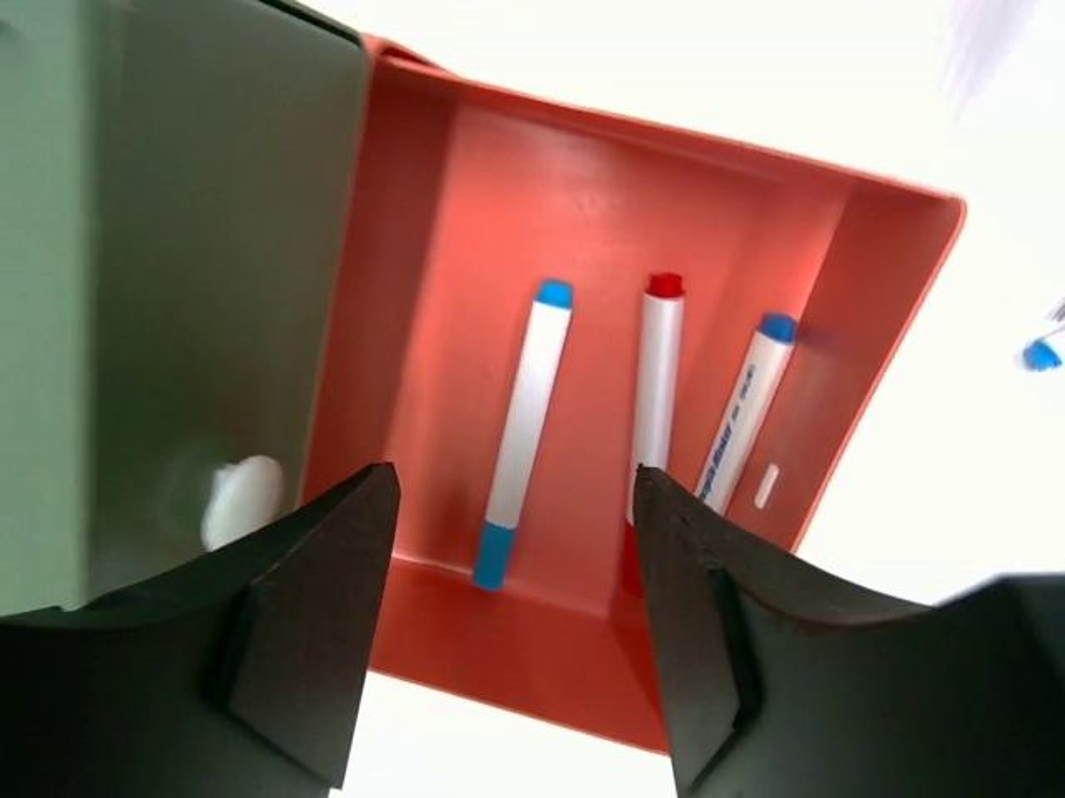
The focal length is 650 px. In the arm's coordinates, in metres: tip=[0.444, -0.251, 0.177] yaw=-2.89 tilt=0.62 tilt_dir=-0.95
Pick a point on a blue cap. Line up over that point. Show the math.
Blue cap: at (496, 539)
Going straight down, the gripper lands at: (580, 382)
Error right in the picture ≈ -0.031 m
Error up in the picture ≈ -0.063 m
Picture right, in the arm's axes = (cos(yaw), sin(yaw)) = (cos(-2.89), sin(-2.89)) = (-0.969, -0.249)
Picture up, in the arm's axes = (-sin(yaw), cos(yaw)) = (0.249, -0.969)
Move = error right · picture right + error up · picture up = -0.031 · (-0.969, -0.249) + (-0.063) · (0.249, -0.969) = (0.014, 0.069) m
New position = tip + move = (0.444, -0.251) + (0.014, 0.069) = (0.458, -0.182) m
Distance to move = √(0.014² + 0.069²) = 0.070 m
Already lined up (within 0.02 m)? 0.070 ≥ 0.02, so no
